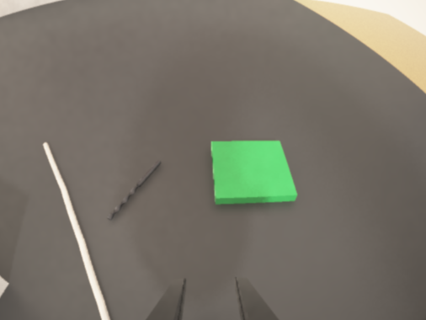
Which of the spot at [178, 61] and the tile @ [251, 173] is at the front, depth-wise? The tile @ [251, 173]
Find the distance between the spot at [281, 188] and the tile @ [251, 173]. 24 mm
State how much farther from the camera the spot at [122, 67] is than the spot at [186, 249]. 163 mm
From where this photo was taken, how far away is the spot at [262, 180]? 186 mm
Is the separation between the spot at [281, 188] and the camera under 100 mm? No
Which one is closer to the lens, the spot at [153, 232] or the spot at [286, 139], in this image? The spot at [153, 232]
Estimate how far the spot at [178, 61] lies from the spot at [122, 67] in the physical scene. 71 mm
